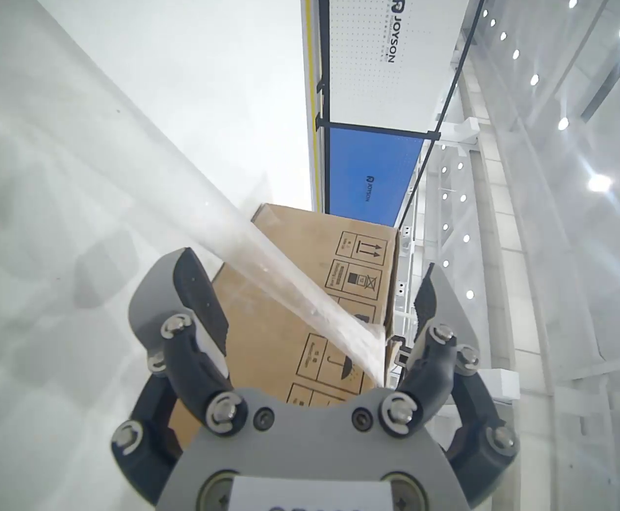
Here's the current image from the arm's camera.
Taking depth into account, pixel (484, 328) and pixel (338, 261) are 8.5 m apart.
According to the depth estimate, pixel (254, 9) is 0.2 m from the camera.
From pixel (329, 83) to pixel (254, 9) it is 2.3 m.
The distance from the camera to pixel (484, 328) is 6.6 m.
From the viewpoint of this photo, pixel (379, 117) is 2.1 m away.
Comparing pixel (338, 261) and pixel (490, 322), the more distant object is pixel (490, 322).
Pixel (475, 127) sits 6.8 m from the camera.
